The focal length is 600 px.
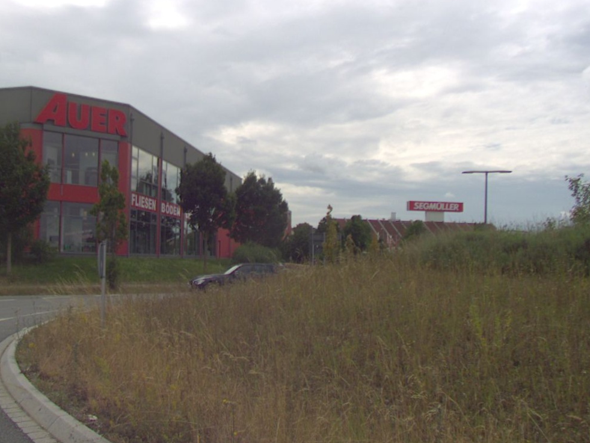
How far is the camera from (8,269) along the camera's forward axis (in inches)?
1191

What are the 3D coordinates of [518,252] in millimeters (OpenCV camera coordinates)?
(3366, 476, 10104)

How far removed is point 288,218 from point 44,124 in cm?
2869

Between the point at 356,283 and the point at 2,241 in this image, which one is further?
the point at 2,241

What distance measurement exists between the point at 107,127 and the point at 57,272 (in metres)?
12.4

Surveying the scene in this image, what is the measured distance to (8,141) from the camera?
31059 mm

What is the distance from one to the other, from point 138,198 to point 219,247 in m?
26.7

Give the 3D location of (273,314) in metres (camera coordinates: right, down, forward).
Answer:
(-0.31, 1.26, 8.43)

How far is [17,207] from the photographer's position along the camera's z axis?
93.7 feet

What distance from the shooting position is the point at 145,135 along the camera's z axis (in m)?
45.2

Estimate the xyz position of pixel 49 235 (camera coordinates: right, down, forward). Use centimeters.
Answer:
(-1714, 94, 3975)

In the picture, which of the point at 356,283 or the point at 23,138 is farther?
the point at 23,138

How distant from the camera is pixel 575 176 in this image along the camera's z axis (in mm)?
13066

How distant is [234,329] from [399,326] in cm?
222

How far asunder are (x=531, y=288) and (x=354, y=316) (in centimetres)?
241

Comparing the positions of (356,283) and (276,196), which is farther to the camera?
(276,196)

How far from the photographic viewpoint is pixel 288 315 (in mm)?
7786

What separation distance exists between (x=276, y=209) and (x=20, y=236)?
29749 millimetres

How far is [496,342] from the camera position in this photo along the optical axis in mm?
6159

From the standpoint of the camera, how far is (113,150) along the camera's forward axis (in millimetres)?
49318

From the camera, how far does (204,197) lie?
38.4 meters

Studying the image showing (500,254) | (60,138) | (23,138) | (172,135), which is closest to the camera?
(500,254)

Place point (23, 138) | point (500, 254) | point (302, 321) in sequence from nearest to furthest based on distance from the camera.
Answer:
point (302, 321), point (500, 254), point (23, 138)
